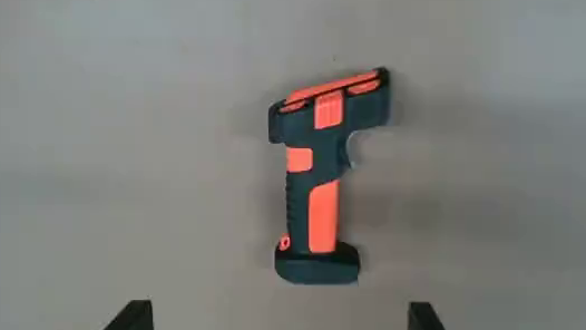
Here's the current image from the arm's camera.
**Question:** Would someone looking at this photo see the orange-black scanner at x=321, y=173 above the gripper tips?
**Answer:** yes

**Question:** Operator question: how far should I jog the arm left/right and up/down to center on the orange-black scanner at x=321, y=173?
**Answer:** 1.7 centimetres right, 2.1 centimetres up

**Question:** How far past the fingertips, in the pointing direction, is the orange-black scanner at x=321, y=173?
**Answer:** approx. 20.0 centimetres

